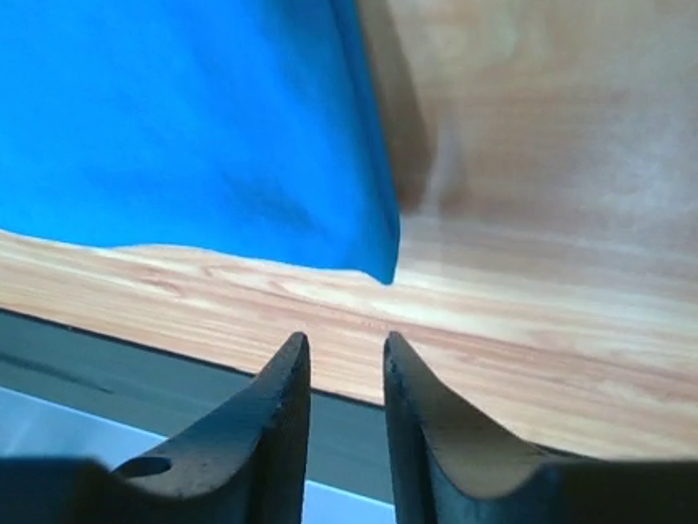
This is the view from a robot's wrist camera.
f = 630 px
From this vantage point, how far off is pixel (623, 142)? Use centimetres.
10.8 centimetres
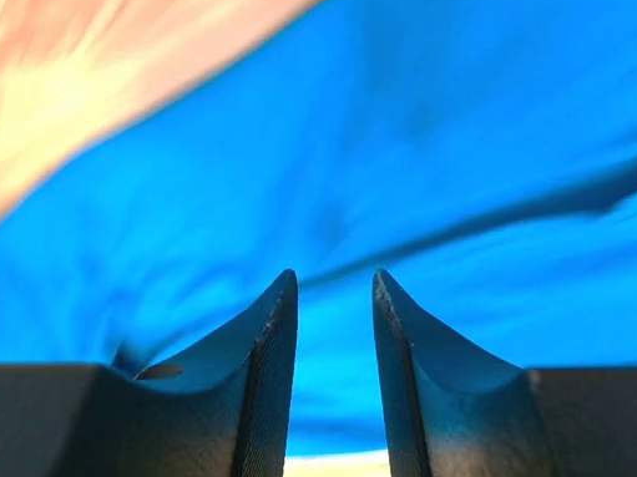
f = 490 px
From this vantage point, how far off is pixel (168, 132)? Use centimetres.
19.2 centimetres
